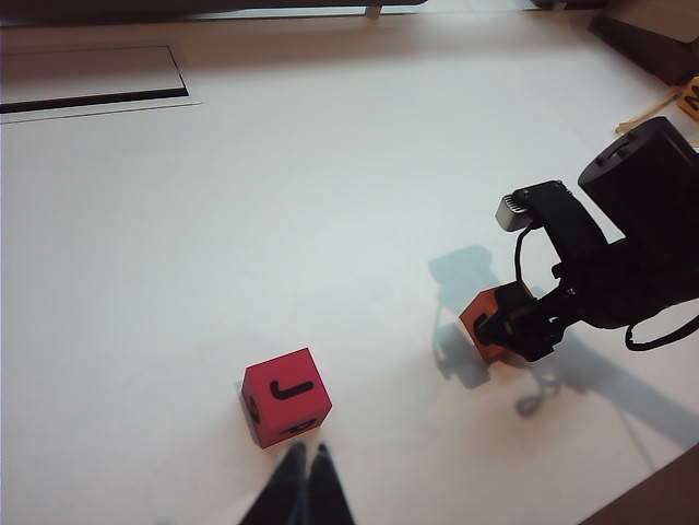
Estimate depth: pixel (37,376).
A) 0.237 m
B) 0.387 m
B
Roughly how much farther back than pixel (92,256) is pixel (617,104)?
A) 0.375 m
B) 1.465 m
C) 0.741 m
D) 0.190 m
A
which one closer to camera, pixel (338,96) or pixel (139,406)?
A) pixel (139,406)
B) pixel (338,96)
A
